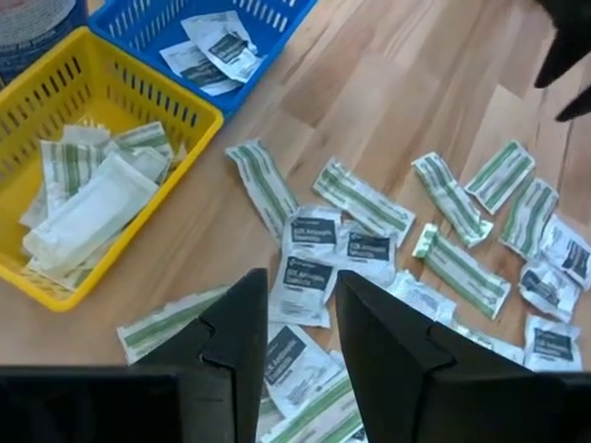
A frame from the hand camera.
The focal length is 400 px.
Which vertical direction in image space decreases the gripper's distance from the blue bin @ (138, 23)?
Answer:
up
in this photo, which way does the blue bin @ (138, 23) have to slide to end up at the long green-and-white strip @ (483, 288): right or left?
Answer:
right
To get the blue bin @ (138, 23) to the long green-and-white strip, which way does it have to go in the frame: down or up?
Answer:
down
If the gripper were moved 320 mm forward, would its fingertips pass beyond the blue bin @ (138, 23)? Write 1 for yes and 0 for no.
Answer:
1
